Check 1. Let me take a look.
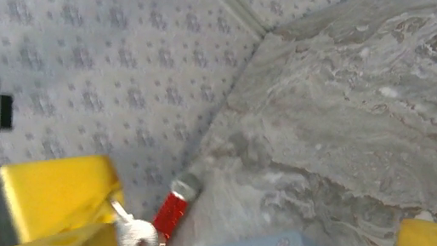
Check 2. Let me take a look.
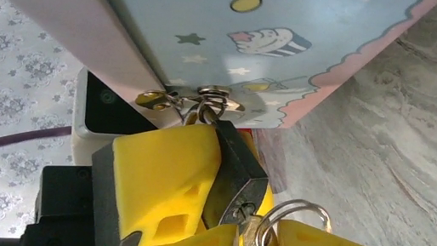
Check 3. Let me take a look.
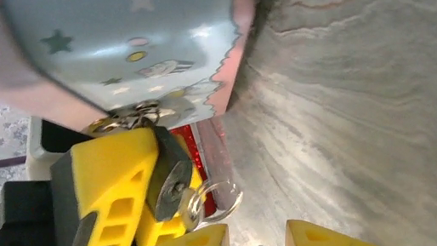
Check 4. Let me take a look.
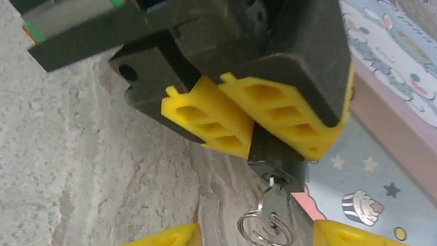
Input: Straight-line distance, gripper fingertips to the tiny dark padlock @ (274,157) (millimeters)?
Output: 34
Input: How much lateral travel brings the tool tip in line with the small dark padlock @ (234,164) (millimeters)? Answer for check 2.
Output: left 7
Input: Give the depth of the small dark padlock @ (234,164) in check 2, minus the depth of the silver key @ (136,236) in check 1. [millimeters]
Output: -35
